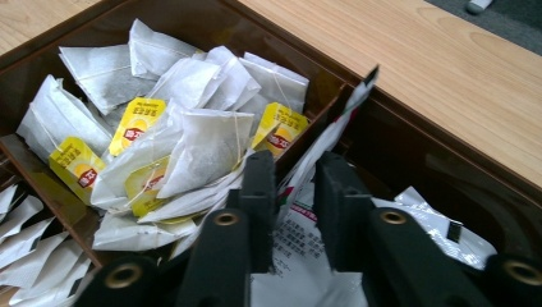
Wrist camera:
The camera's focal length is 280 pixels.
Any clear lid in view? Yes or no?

No

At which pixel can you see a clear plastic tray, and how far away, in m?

Not in frame

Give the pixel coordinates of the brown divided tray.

(211, 22)

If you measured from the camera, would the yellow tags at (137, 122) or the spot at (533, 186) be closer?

spot at (533, 186)

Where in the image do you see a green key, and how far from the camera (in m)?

No green key in this image

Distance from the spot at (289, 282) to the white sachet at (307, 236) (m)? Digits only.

0.020

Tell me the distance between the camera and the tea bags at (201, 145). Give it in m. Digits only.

0.127

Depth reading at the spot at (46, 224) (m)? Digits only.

0.129

